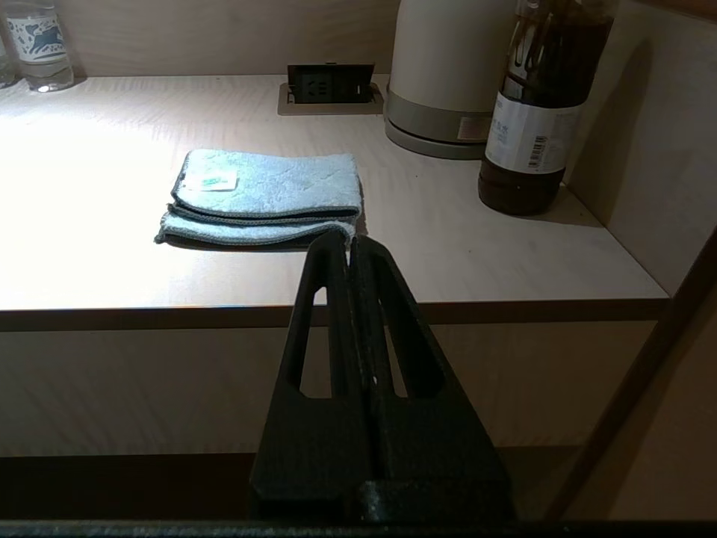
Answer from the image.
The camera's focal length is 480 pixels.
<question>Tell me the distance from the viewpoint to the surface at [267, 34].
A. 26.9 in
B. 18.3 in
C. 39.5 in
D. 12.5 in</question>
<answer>A</answer>
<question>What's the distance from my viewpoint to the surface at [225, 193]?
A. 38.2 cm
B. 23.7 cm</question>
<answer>A</answer>
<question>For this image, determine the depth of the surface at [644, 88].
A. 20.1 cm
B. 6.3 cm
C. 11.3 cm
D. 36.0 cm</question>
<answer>D</answer>
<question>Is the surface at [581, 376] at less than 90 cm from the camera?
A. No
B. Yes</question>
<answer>B</answer>
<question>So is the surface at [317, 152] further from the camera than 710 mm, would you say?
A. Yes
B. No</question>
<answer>B</answer>
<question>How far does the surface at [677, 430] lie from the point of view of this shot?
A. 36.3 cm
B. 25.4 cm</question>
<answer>A</answer>
